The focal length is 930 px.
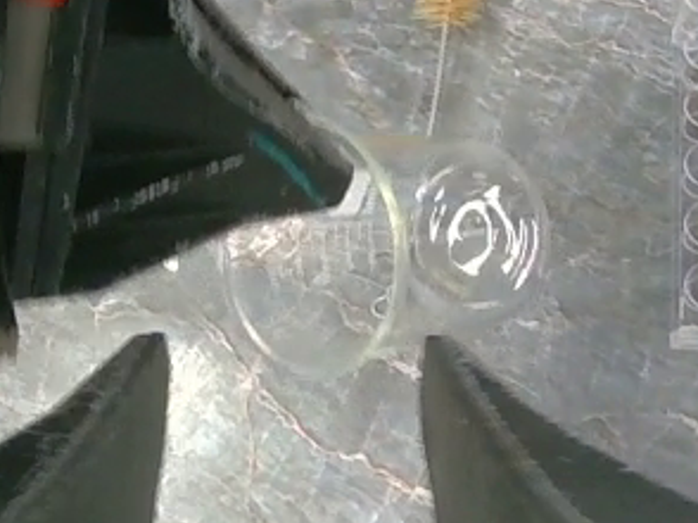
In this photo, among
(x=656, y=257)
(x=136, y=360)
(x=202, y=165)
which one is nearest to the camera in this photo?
(x=136, y=360)

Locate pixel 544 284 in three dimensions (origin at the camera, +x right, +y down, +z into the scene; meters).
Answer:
(0.068, 0.008, 0.327)

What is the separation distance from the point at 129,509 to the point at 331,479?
0.230 metres

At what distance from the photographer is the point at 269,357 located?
0.346m

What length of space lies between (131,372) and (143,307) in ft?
0.798

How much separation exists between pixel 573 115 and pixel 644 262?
0.190 ft

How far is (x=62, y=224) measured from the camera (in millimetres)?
170

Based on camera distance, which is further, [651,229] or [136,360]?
[651,229]

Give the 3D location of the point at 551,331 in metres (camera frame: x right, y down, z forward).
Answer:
(0.070, 0.024, 0.325)

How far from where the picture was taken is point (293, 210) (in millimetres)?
223

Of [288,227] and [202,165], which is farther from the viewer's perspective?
[288,227]

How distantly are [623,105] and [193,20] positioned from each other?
20.8 cm

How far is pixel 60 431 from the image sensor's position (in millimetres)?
101

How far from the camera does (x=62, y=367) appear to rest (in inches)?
14.33

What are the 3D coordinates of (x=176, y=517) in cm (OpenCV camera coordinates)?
(-6.4, 9.5, 34.5)

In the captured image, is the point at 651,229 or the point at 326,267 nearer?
the point at 651,229

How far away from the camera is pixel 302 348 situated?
13.52 inches

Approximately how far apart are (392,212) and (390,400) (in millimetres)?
68

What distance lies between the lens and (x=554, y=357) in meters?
0.323

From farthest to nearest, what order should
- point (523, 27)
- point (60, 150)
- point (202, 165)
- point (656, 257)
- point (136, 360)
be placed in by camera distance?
point (523, 27) → point (656, 257) → point (202, 165) → point (60, 150) → point (136, 360)

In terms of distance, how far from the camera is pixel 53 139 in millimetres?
147

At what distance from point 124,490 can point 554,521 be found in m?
0.052

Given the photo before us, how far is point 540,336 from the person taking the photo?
325mm
